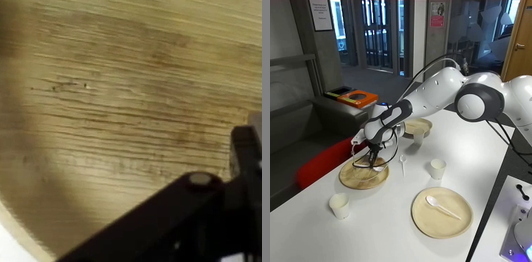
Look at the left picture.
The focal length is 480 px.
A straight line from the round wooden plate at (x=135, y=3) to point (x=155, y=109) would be 5 cm long.
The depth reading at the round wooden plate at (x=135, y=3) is 20 cm.
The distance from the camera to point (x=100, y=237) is 10 cm.
